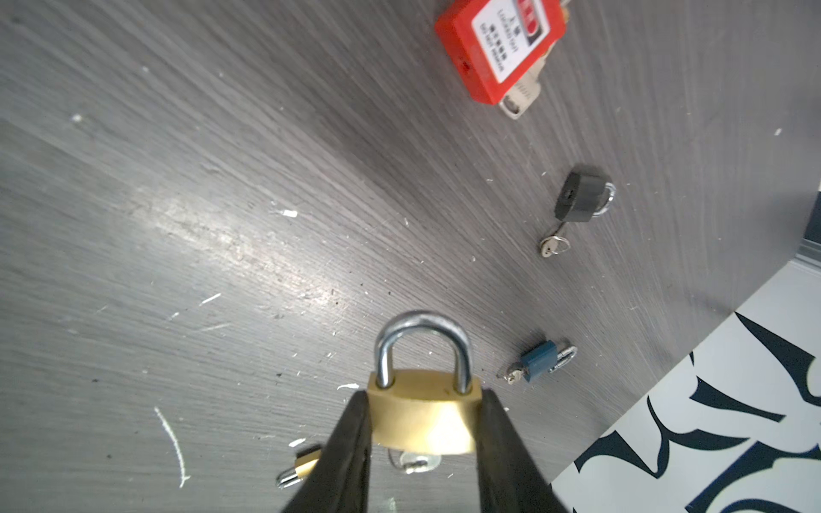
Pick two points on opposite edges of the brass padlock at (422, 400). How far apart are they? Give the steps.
True size ≈ 4.3 cm
Opposite edges: (416, 452), (435, 313)
Apparent size = sqrt((435 - 416)^2 + (452 - 313)^2) = 140 px
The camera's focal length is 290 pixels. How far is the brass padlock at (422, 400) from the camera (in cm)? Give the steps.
Depth = focal length * true size / apparent size = 290 * 4.3 / 140 = 8.9 cm
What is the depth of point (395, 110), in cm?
13.7
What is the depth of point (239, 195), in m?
0.13
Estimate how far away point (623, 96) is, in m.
0.19
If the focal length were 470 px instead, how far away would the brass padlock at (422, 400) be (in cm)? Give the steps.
Depth = focal length * true size / apparent size = 470 * 4.3 / 140 = 14.4 cm
